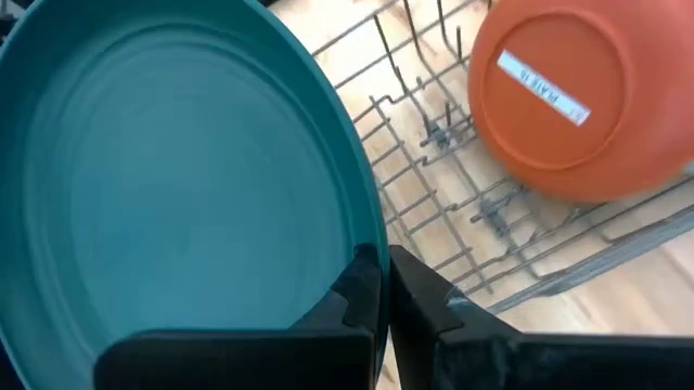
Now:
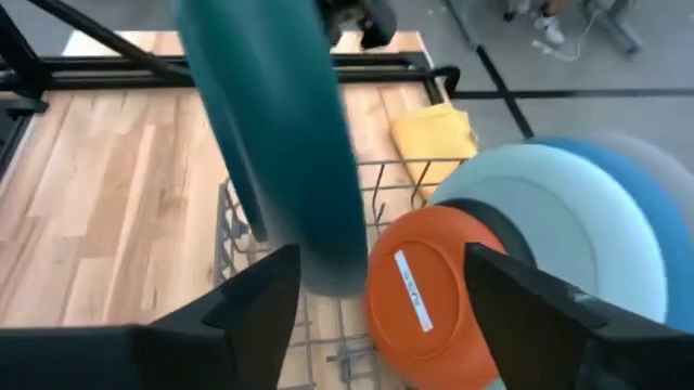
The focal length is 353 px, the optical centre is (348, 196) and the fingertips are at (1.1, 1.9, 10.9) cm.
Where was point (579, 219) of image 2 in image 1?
out of view
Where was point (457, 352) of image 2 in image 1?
[645, 116]
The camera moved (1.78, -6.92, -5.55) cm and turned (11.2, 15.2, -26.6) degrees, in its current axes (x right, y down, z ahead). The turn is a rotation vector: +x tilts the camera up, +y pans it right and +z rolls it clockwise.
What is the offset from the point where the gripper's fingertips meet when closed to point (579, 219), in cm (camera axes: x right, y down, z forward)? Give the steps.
In image 1: out of view, so can't triangulate
Estimated depth ~ 29.0 cm
Right of the camera ~ 19.2 cm
Down from the camera ~ 1.9 cm
Offset = (right, down, depth) - fingertips = (19.2, 1.9, 29.0) - (1.1, 1.9, 10.9) = (18.1, 0.0, 18.1) cm
Would the fingertips close on that exact spot? no
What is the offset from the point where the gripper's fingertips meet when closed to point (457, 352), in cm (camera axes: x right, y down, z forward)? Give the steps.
In image 1: (645, 116)
Lens distortion: small
Without the rotation = (645, 116) rotated by (-11.2, -15.2, 26.6) degrees = (505, 291)
Shift in y = 291 - 352 = -61 px
Pixels from centre = 291 - 196 = 95 px
Depth = (focal length * move down - pixels from centre * move ahead) / shift = (353 * (-6.92) - 95 * (-5.55)) / (-61) = (-2442.76 - (-527.25)) / (-61) = -1915.51 / (-61) = 31.4 cm
Right of the camera ~ 9.7 cm
Down from the camera ~ 14.0 cm
Offset = (right, down, depth) - fingertips = (9.7, 14.0, 31.4) - (1.1, 1.9, 10.9) = (8.6, 12.1, 20.5) cm
Would the fingertips close on that exact spot? no
